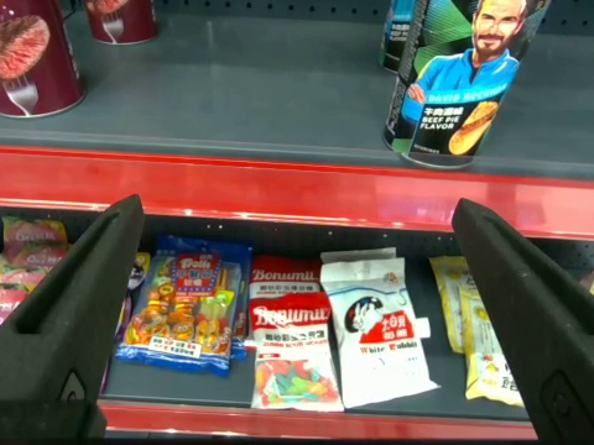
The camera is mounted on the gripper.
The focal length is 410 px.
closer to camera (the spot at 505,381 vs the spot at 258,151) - The spot at 258,151.
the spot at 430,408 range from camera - 0.571 m.
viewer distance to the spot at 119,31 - 0.381 m.
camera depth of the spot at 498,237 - 0.113 m.
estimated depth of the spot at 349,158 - 0.261 m.
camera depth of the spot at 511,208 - 0.270 m.
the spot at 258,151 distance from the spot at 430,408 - 0.483 m.
